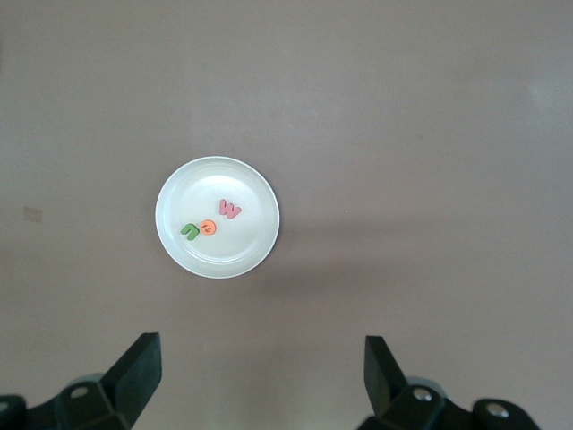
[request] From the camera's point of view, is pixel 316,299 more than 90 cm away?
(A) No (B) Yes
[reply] A
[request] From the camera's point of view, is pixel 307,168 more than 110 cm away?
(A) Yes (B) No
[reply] B
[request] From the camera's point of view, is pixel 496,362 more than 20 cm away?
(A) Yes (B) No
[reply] A
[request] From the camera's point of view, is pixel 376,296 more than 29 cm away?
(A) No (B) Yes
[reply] B
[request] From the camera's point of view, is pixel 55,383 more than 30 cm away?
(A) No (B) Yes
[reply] B
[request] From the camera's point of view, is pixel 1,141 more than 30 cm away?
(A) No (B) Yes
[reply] B
